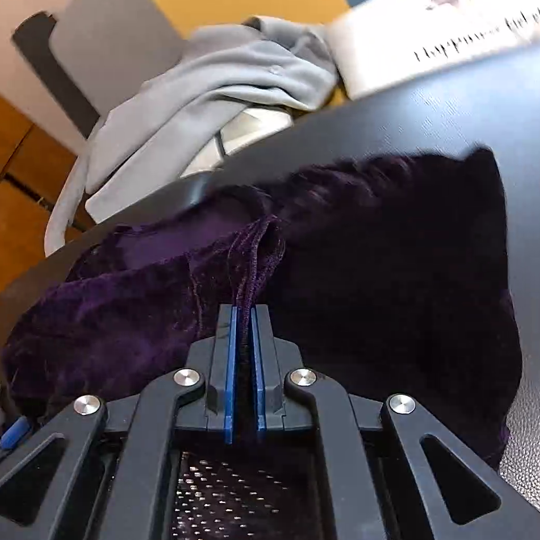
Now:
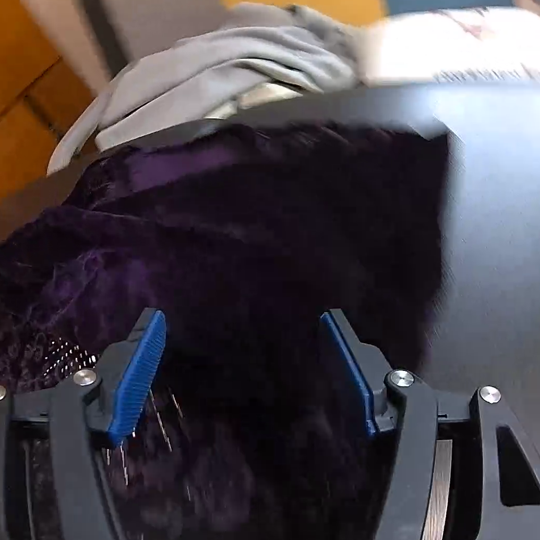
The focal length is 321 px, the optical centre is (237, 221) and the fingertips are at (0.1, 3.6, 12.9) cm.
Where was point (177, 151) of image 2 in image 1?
[171, 226]
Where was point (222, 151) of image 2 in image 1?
[221, 223]
